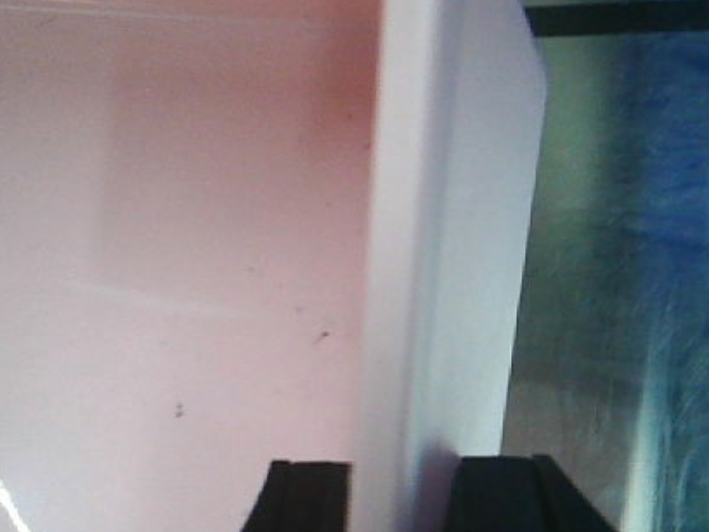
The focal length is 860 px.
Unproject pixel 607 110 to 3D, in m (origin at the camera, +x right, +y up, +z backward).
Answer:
(0.102, 0.063, -0.343)

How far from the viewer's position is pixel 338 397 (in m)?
0.204

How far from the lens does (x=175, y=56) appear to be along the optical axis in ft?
0.750

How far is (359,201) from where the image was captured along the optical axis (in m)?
0.213

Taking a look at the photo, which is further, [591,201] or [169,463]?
[591,201]

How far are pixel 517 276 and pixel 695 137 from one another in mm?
174

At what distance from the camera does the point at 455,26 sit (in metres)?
0.100

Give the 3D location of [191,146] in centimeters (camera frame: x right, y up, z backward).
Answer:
(-4.1, 3.0, -22.2)

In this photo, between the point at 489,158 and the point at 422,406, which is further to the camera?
the point at 489,158

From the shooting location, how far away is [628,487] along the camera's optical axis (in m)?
0.281

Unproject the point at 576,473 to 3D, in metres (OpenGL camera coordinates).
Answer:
(0.076, -0.071, -0.287)

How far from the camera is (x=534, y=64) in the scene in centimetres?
18.6

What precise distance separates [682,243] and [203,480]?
0.649ft

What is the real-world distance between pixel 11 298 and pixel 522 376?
0.563 ft

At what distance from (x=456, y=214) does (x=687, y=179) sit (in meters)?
0.237

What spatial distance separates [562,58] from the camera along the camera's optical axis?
36.1 centimetres

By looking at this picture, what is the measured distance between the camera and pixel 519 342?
0.313 meters

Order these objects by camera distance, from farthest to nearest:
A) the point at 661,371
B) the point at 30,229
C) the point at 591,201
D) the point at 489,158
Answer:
the point at 591,201 → the point at 661,371 → the point at 30,229 → the point at 489,158

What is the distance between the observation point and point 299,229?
21.3 cm

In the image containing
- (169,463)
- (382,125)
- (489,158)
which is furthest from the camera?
(169,463)

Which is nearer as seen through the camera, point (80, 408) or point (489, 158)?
point (489, 158)

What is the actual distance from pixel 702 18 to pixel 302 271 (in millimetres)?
231
